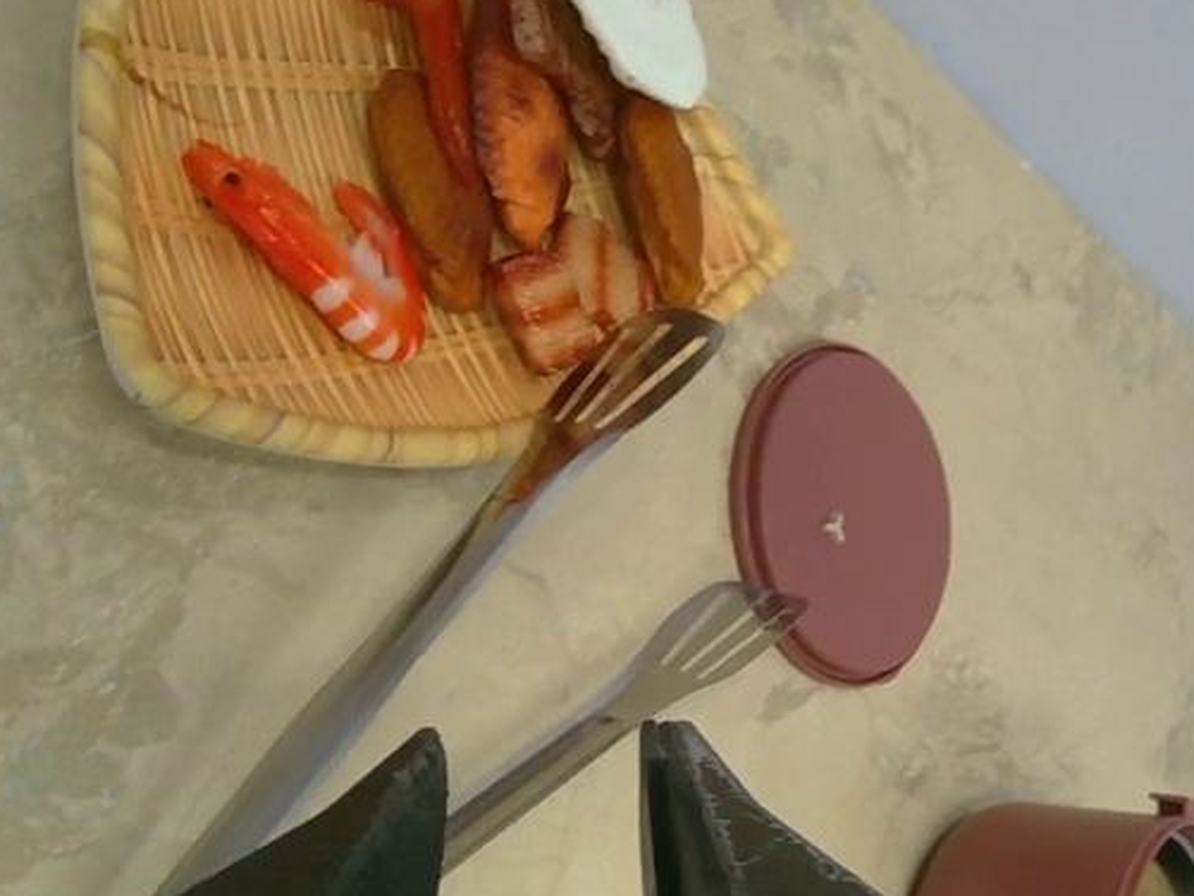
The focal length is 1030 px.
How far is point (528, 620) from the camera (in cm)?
32.7
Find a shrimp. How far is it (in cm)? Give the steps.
Location: (354, 278)
Opposite edges: (252, 160), (424, 333)
Size in pixels = sqrt((424 - 252)^2 + (333 - 160)^2) = 244 px
Real size ≈ 5.9 cm
Depth = focal length * real size / size in pixels = 1030 * 5.9 / 244 = 24.9 cm
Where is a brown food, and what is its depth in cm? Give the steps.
Location: (438, 206)
Opposite edges: (384, 76), (483, 304)
Size in pixels = sqrt((483 - 384)^2 + (304 - 76)^2) = 249 px
Real size ≈ 6.8 cm
Depth = focal length * real size / size in pixels = 1030 * 6.8 / 249 = 28.1 cm
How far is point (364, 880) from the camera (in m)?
0.090
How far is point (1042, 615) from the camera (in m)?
0.554
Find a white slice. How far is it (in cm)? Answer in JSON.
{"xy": [662, 39], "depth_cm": 30.7}
